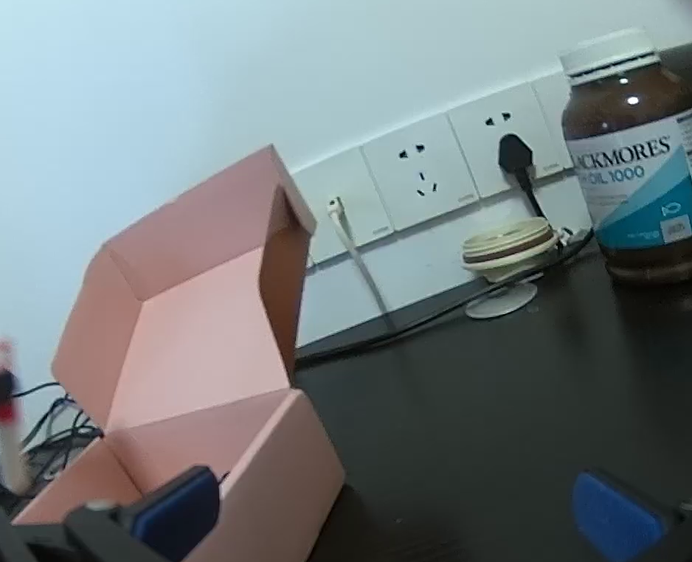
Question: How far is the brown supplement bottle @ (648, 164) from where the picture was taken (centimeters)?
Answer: 29.0 cm

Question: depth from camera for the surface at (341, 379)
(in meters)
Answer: 0.419 m

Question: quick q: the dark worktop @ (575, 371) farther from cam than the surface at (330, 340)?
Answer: nope

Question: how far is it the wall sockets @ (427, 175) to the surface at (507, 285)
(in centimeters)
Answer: 13.4 cm

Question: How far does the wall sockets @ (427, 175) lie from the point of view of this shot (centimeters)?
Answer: 50.2 cm

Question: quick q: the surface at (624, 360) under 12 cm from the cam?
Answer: nope

